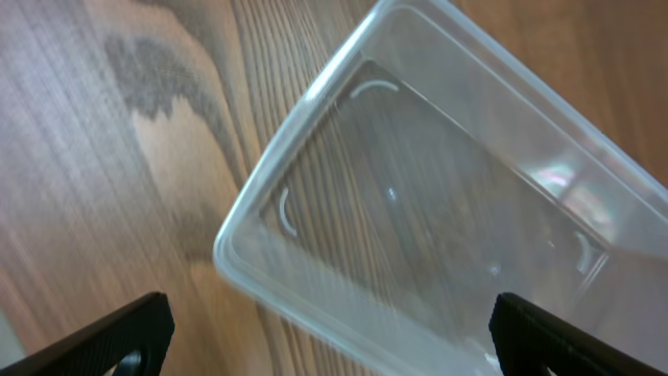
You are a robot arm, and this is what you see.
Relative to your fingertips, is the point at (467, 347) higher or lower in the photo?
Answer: lower
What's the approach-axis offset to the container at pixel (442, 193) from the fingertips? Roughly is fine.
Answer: ~191 mm
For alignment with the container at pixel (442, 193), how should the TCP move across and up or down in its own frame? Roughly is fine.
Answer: right 94 mm, then down 60 mm
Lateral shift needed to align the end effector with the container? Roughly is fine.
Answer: right 94 mm
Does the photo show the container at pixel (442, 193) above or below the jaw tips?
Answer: above
